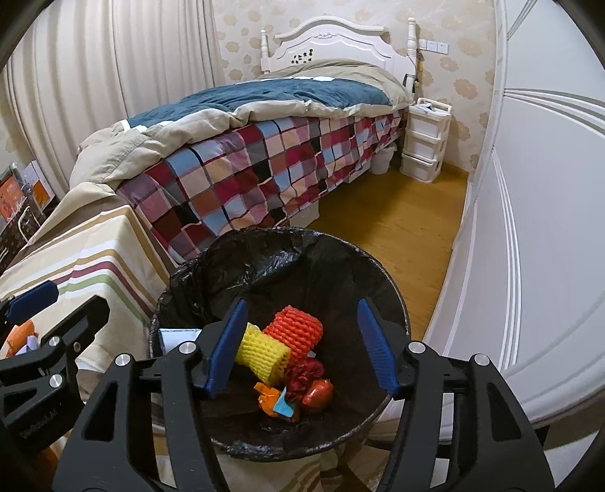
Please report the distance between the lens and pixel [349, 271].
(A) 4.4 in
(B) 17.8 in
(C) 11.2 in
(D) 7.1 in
C
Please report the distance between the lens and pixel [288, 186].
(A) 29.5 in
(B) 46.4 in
A
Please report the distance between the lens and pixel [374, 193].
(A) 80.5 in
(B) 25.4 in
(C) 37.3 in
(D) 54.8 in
D
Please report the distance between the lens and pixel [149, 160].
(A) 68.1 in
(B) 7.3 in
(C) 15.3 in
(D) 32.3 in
C
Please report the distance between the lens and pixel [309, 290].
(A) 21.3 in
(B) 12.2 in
B
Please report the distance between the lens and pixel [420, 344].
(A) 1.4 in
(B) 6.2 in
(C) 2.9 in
C
